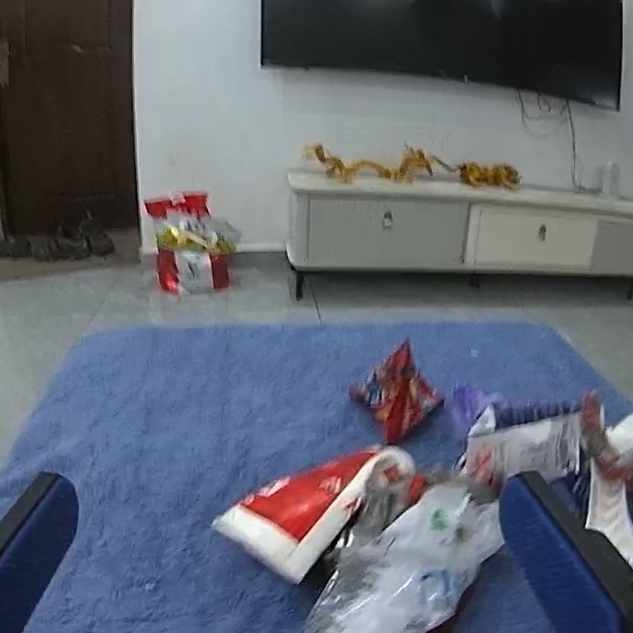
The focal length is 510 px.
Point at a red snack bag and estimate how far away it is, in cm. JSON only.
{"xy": [395, 393], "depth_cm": 39.8}
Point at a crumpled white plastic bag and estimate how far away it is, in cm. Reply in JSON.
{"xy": [403, 581], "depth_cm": 22.5}
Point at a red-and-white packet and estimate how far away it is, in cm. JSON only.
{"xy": [304, 501], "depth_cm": 29.8}
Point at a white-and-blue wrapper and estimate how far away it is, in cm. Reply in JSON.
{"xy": [533, 440], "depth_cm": 33.7}
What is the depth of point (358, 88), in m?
1.77
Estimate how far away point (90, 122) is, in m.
2.33
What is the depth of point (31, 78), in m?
2.21
